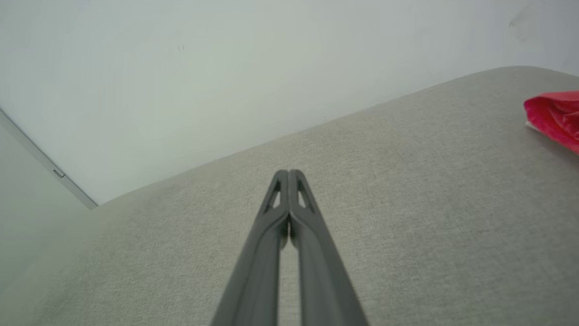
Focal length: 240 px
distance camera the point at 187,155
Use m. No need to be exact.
0.77

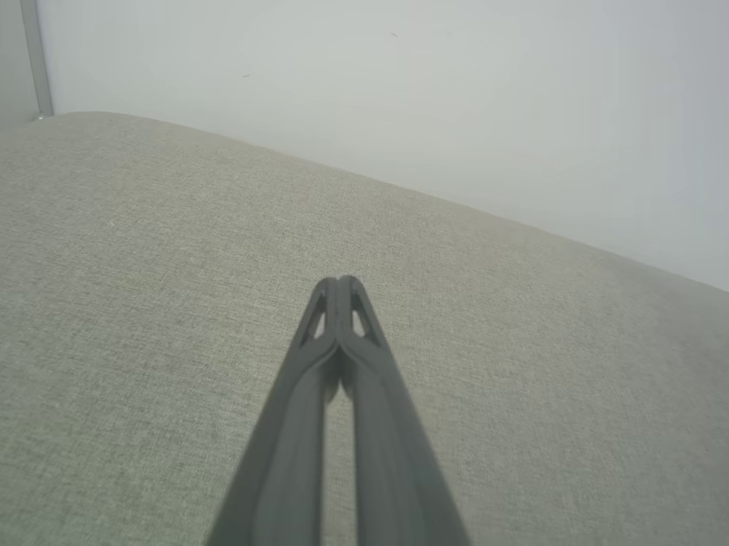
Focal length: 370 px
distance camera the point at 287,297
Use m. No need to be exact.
0.26

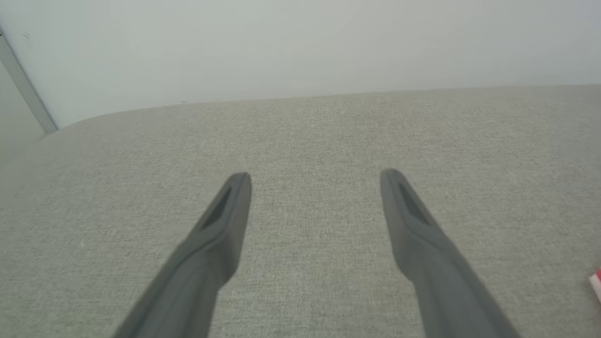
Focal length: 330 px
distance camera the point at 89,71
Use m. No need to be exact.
0.64

